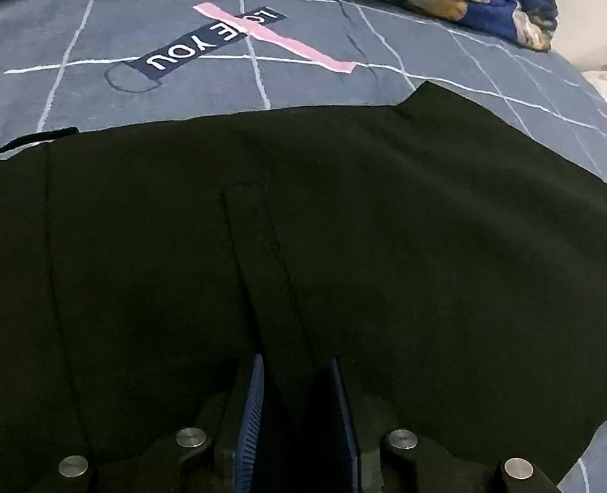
depth from camera for the surface at column 383, row 226
I need it in millimeters.
The depth is 160 mm.
Camera-to-surface at column 359, row 61 range in millimeters?
Looks like 268 mm.
Which one is more in the foreground, the surface at column 423, row 445 or the surface at column 460, row 124?
I'd say the surface at column 423, row 445.
How far off is the surface at column 460, row 124 from the surface at column 383, row 226 in millimeters?
~117 mm
Quick one: the surface at column 420, row 401 or the surface at column 546, row 169, which is farther out from the camera?
The surface at column 546, row 169 is more distant.
how far between the surface at column 423, row 445 and the surface at column 420, row 401
I need it in millimeters.
Estimated: 63 mm.
From this vantage point, how far off is the surface at column 58, row 71 in millimeters?
Roughly 183 mm from the viewpoint.
